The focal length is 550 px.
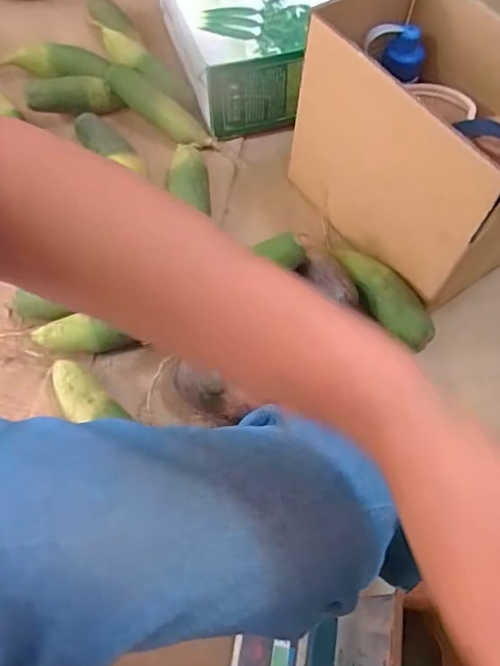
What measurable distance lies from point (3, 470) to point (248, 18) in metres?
0.801

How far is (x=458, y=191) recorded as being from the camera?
24.01 inches

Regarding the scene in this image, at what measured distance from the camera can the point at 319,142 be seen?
77.8cm

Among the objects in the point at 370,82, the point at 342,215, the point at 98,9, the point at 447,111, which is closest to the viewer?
the point at 370,82

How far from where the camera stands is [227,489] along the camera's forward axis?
0.256 m

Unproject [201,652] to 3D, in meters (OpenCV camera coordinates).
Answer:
(-0.051, 0.344, 0.600)

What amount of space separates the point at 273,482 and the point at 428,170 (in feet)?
1.680

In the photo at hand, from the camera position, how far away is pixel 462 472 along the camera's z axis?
171 mm

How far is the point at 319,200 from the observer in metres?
0.853

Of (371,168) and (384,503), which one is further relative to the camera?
(371,168)

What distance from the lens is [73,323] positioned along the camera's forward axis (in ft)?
2.369

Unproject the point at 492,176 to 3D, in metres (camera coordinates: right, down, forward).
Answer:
(0.256, -0.165, 0.559)

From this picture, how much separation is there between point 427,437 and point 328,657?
0.425 meters

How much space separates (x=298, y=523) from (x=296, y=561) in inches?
0.67

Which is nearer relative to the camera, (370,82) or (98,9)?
(370,82)

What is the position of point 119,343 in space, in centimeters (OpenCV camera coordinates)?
(-17.3, 1.3, 73.9)

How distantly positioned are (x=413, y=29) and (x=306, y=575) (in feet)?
2.398

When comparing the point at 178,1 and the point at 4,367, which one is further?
the point at 178,1

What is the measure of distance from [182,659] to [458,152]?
2.044 ft

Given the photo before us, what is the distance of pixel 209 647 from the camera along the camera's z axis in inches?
23.58

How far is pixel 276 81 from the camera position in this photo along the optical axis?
0.844 metres

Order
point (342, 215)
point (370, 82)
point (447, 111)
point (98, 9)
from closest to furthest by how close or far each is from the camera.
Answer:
point (370, 82)
point (447, 111)
point (342, 215)
point (98, 9)

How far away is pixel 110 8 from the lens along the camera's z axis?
1037 millimetres
